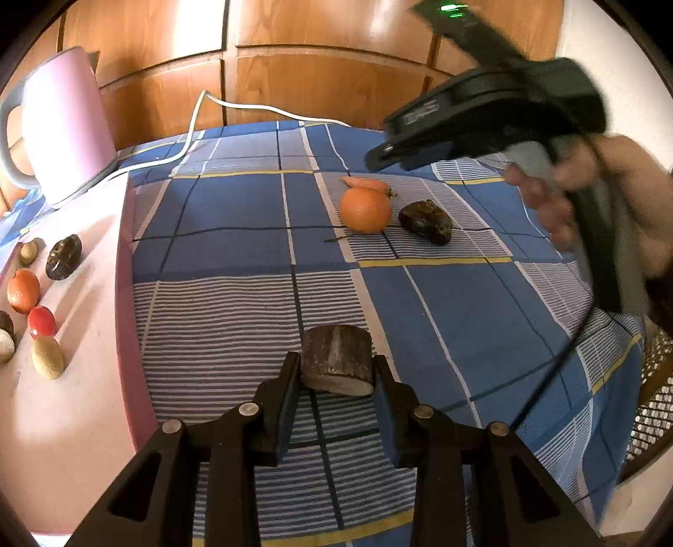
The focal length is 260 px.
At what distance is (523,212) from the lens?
0.292m

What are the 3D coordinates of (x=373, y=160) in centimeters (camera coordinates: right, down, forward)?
(3.0, -10.0, 17.4)

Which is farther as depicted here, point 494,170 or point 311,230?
point 494,170

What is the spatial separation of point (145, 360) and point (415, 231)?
211mm

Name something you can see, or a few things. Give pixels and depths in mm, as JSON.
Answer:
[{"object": "dark fruit", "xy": [425, 221], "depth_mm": 193}, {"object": "checked cloth", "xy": [236, 303], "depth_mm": 142}, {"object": "brown chunk", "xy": [337, 365], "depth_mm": 95}]

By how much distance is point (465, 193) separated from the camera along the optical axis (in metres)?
0.295

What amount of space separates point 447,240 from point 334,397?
0.520 feet

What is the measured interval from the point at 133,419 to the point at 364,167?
0.321 meters

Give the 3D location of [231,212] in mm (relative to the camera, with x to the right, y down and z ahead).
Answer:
(-88, -69, 200)

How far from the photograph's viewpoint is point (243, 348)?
0.408 ft

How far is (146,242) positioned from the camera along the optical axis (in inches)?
6.50

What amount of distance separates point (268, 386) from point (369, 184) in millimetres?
214

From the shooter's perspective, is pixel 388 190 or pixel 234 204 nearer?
pixel 234 204

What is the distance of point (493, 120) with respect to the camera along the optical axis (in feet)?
0.266

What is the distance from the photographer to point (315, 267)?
0.171 m

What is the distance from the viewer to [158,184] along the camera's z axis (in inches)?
8.73

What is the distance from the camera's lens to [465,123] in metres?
0.091

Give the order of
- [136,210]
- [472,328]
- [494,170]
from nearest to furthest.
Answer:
[472,328]
[136,210]
[494,170]
